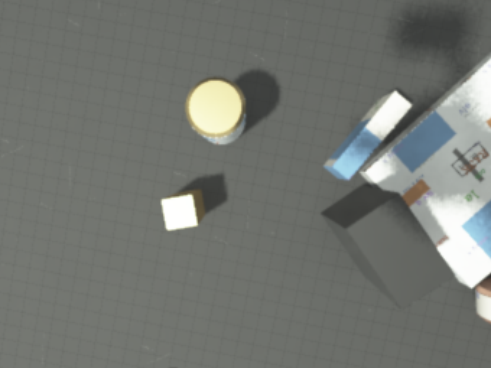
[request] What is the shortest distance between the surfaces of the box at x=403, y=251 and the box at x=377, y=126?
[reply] ~0.02 meters
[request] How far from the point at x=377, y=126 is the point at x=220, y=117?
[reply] ~0.18 meters
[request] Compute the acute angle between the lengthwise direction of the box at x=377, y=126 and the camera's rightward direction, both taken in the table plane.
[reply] ~51 deg
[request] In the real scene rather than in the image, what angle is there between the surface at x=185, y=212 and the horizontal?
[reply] ~0 deg
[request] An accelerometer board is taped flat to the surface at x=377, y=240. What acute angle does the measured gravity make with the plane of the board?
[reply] ~90 deg
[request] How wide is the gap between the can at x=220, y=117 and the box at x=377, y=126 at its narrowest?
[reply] ~0.10 meters
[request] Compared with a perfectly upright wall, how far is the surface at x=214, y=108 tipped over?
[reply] ~90 deg
